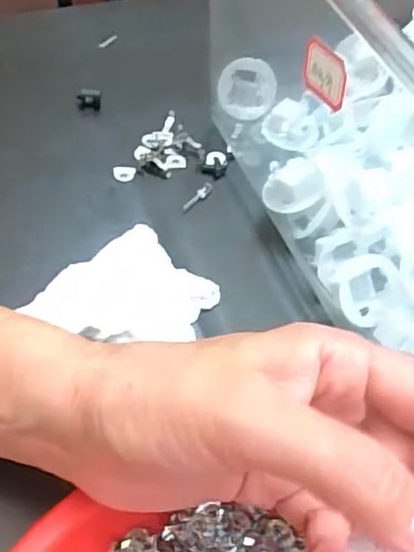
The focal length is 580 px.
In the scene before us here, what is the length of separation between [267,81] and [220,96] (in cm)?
2.8

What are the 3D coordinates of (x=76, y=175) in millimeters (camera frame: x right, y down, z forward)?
(-79, -59, 348)

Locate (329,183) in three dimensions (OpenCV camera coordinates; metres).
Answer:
(0.061, -0.045, 0.308)

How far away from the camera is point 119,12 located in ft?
1.43

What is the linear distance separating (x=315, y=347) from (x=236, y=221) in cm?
16.9

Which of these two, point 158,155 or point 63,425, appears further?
point 158,155

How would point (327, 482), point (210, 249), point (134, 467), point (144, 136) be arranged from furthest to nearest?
point (144, 136)
point (210, 249)
point (134, 467)
point (327, 482)

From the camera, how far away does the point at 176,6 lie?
1.475 feet

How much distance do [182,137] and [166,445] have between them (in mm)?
253

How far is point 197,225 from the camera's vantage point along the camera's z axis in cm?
33.3

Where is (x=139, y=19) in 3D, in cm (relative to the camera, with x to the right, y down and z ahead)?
(-5.1, -18.2, 43.5)

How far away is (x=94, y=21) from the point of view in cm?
42.5

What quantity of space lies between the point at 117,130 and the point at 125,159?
3.0 centimetres

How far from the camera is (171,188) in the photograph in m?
0.35

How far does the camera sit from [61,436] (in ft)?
0.57

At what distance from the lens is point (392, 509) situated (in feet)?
0.43

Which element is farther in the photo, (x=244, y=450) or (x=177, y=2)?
(x=177, y=2)

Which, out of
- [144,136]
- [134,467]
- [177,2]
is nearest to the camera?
[134,467]

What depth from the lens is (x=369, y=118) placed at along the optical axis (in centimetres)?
37.3

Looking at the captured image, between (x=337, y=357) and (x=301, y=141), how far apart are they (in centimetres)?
20.7

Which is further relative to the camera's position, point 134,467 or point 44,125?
point 44,125

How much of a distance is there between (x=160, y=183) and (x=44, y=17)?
0.18 meters

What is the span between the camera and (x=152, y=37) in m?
0.43
